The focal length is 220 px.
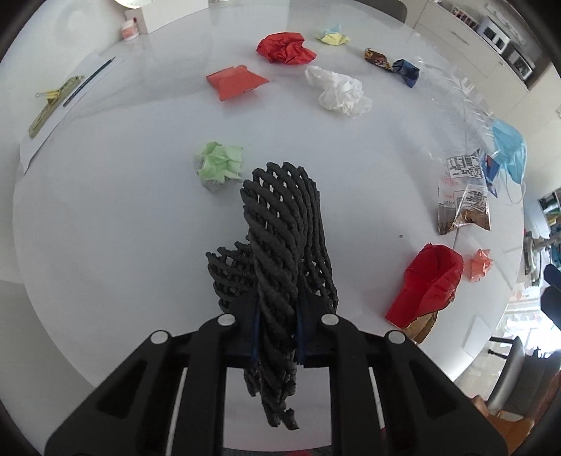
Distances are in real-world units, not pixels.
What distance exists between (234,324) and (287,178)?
0.250 feet

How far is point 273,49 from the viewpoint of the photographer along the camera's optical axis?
209mm

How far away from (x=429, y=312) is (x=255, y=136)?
8.43 inches

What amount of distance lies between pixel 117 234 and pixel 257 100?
0.20 metres

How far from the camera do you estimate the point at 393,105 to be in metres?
0.23

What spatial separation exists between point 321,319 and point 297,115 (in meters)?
0.20

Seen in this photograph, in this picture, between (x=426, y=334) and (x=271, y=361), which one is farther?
(x=426, y=334)

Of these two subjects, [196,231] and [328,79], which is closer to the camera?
[196,231]

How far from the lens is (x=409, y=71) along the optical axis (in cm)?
23.8

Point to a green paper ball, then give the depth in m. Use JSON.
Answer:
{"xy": [221, 165], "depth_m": 0.160}

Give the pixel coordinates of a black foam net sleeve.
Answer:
(280, 246)

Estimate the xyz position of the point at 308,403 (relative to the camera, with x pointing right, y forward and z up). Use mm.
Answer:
(27, 136, -146)

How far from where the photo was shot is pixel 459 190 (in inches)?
6.56

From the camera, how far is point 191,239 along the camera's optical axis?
16.5 cm

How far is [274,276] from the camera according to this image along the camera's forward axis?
3.67 inches

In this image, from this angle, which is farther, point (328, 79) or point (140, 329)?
point (328, 79)

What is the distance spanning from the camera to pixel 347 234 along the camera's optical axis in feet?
0.58

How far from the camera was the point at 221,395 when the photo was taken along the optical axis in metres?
0.05

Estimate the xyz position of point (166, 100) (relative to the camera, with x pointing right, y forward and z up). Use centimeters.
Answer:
(-13.3, 20.4, 15.5)

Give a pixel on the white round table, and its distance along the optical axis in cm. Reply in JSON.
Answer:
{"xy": [105, 228], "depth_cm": 16.0}
